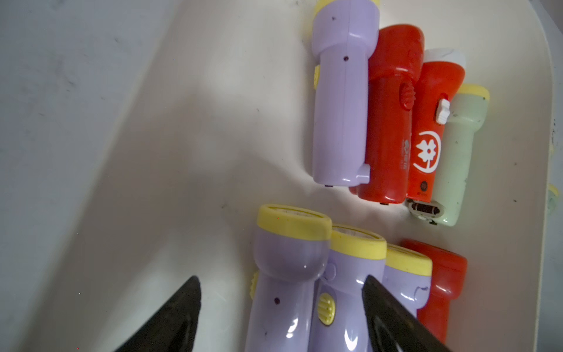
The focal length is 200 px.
Forward gap along the gripper's axis between gripper tips and the tray at pixel (182, 152)?
A: 10.2 cm
B: 5.0 cm
B
What is the lateral distance, with direction, from the gripper tips to the tray at pixel (182, 152)?
A: right by 5.9 cm
B: left by 5.9 cm
B
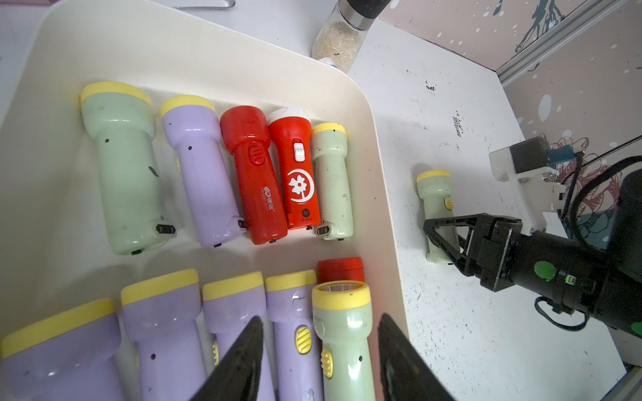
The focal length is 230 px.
Forward gap along the gripper's axis between gripper tips and the pale green flashlight at pixel (343, 333)?
A: 5.5 cm
B: 8.7 cm
C: 13.8 cm
D: 3.5 cm
D
What is the lateral distance, with direction, from the gripper tips to the pale green flashlight at pixel (343, 333)?
right by 1.6 cm
